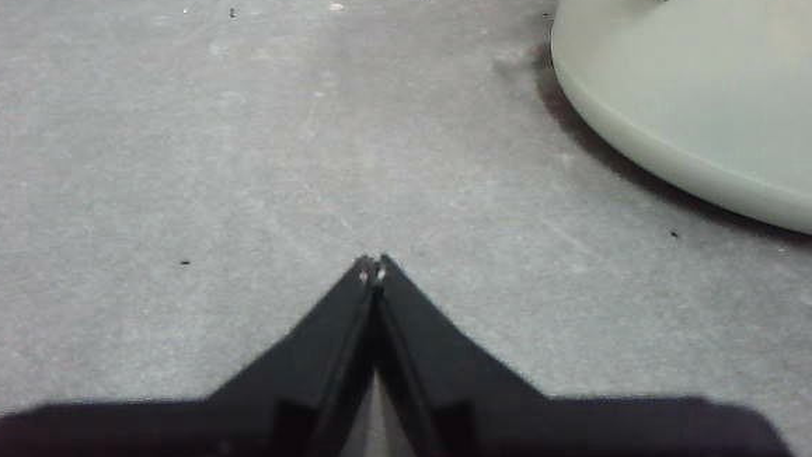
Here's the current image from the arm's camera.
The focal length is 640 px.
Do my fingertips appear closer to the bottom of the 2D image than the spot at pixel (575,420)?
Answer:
No.
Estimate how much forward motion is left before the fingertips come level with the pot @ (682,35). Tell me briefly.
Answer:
Approximately 14.8 cm.
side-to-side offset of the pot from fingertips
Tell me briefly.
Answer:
Estimate: 12.7 cm to the right.
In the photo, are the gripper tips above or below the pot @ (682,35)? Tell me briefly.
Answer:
The gripper tips appear below the pot @ (682,35) in the photo.
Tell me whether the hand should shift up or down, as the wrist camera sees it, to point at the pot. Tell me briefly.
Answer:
Go up.
